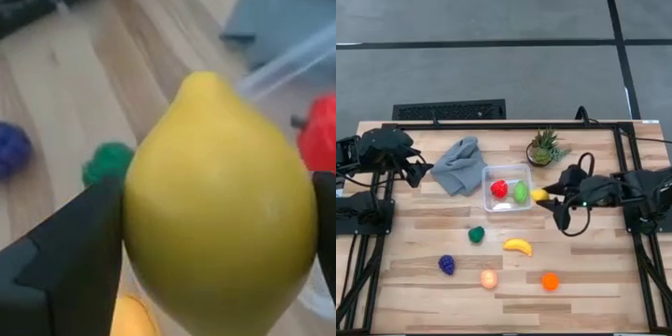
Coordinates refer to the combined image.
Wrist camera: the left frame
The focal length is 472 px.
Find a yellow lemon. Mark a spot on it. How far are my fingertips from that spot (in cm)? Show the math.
Where the fingertips would meet: pixel (219, 190), depth ≈ 10.9 cm
Yellow lemon: pixel (217, 214), depth ≈ 8.8 cm
Ahead = object depth - fingertip depth = 8.8 - 10.9 = -2.1 cm
Right of the fingertips ≈ -0.2 cm
Down from the fingertips ≈ 0.1 cm
Total distance = √(ahead² + right² + down²) = √((-2.1)² + (-0.2)² + 0.1²) = 2.1 cm
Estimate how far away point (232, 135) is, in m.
0.097
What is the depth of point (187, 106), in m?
0.107
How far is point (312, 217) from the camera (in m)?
0.095
